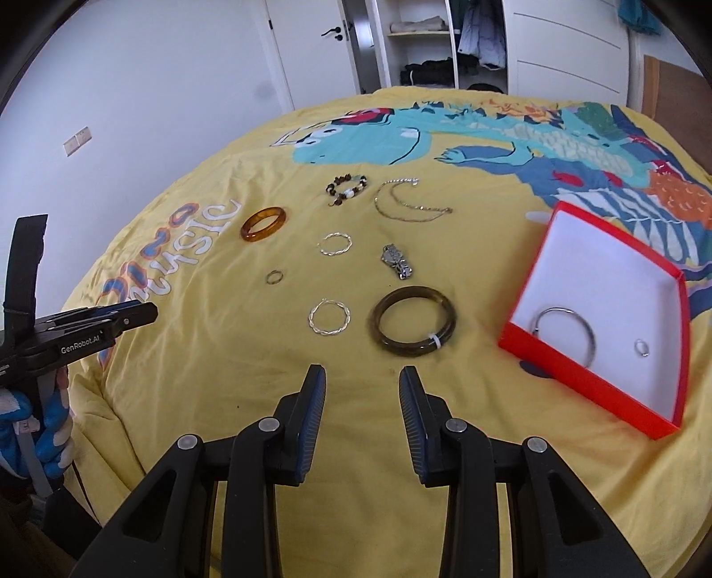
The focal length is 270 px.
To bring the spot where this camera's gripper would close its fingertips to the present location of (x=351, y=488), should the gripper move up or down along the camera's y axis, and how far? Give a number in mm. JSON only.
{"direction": "down", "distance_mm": 91}

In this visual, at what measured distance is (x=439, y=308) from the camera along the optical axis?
240 millimetres

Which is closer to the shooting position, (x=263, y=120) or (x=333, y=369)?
(x=333, y=369)

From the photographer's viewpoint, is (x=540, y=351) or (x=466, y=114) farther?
(x=466, y=114)

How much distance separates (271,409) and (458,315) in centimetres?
17.8

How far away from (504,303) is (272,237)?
0.30 meters

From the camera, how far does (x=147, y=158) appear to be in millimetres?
1090

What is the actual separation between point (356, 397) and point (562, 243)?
11.34 inches

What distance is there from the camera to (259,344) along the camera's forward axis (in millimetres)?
245

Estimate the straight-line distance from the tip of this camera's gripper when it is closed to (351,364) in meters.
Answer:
0.09

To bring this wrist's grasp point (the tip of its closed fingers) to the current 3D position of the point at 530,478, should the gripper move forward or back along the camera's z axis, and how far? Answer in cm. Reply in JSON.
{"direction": "back", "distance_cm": 7.9}

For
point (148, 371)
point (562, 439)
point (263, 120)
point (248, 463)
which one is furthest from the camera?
point (263, 120)

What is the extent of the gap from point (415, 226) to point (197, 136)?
1.91 m

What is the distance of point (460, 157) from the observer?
41.7 cm

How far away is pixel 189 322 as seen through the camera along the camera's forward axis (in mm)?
276

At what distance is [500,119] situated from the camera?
0.57 m

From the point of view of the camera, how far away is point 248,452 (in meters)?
0.06

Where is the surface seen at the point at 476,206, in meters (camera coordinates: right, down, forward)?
(0.149, -0.126, 0.321)

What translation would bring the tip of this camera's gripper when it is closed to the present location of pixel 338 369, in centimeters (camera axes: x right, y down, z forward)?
(-2.0, 1.8, 9.0)

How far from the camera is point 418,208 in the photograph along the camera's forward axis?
0.34 metres

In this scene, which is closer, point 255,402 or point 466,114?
point 255,402

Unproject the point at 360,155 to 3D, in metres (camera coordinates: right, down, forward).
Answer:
(-0.004, -0.289, 0.481)

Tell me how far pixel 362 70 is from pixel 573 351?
2.04 meters

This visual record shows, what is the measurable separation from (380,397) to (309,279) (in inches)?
5.98

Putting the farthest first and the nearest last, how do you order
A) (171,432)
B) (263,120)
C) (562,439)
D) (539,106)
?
(263,120) → (539,106) → (171,432) → (562,439)

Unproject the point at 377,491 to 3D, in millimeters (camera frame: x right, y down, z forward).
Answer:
(10, 127, 153)

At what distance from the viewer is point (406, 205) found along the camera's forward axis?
348 mm
